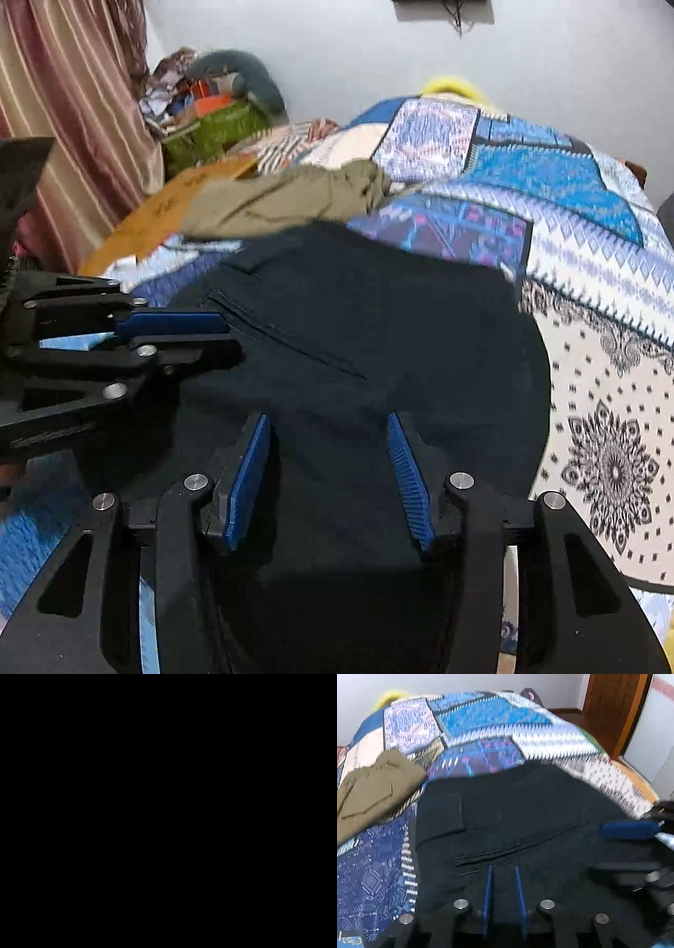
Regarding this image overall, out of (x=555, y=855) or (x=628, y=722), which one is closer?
(x=555, y=855)

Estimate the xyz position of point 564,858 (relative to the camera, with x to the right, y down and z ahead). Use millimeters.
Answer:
(49, 39, 141)

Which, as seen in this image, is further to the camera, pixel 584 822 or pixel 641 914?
pixel 584 822

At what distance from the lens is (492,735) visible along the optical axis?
1.080 ft

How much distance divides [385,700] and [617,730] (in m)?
2.206

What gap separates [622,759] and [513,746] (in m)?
1.317

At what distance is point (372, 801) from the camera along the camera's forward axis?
253mm

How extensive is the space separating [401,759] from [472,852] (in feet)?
0.960

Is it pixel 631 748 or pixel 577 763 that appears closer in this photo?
pixel 577 763

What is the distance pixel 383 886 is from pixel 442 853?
131 millimetres

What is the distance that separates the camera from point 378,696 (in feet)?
2.889

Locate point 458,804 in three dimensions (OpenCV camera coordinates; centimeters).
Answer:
(-4.2, -0.6, 15.5)

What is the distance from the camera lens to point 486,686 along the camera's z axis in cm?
132.5

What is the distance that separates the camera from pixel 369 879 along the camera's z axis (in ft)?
0.574

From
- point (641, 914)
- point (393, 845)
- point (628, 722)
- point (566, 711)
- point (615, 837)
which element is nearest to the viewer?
point (641, 914)

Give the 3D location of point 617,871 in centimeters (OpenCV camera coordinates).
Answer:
(7.5, 3.9, 9.8)

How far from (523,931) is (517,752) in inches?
11.82

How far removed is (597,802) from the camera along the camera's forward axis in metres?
0.193

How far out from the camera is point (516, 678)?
1.387 metres

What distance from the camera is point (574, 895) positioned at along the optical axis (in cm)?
11.9

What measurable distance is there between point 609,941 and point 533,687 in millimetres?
2024

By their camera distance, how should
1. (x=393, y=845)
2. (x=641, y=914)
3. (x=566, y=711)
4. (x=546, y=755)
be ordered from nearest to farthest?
(x=641, y=914) → (x=393, y=845) → (x=546, y=755) → (x=566, y=711)

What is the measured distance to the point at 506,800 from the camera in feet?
0.575
